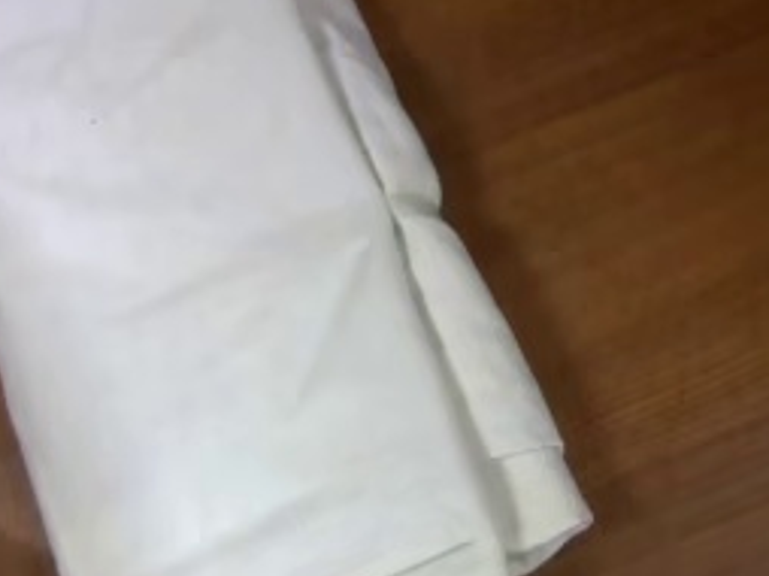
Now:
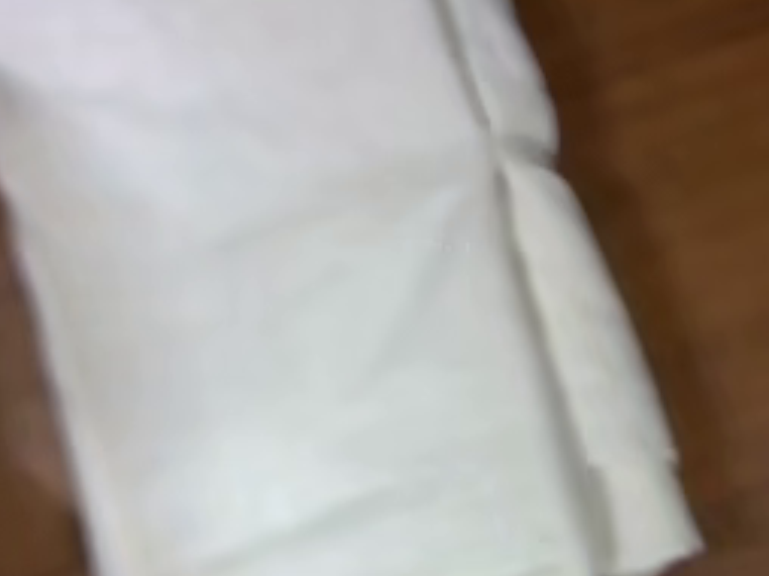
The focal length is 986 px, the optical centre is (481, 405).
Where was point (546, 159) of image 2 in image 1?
[433, 210]
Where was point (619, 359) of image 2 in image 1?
[509, 367]
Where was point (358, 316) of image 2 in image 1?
[285, 348]
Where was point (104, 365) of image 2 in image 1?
[63, 410]
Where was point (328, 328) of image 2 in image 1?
[260, 360]
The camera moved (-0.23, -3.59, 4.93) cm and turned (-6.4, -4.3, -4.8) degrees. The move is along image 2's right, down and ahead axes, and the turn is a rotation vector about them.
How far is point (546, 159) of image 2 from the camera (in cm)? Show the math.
Match in image 1: (433, 210)
Lens distortion: small
Corrected for the turn = (433, 210) rotated by (6.4, 4.3, 4.8) degrees = (528, 92)
Parallax in y = 92 − 159 = -67 px
Pixels from centre = 92 − 405 = -313 px
Depth = (focal length × move down − pixels from centre × move ahead) / parallax = (986 × (-3.59) − (-313) × 4.93) / (-67) = (-3539.74 − (-1543.09)) / (-67) = -1996.65 / (-67) = 29.8 cm
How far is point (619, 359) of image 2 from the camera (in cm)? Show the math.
Match in image 1: (509, 367)
Lens distortion: small
Corrected for the turn = (509, 367) rotated by (6.4, 4.3, 4.8) degrees = (592, 261)
Parallax in y = 261 − 359 = -98 px
Pixels from centre = 261 − 405 = -144 px
Depth = (focal length × move down − pixels from centre × move ahead) / parallax = (986 × (-3.59) − (-144) × 4.93) / (-98) = (-3539.74 − (-709.92)) / (-98) = -2829.82 / (-98) = 28.9 cm
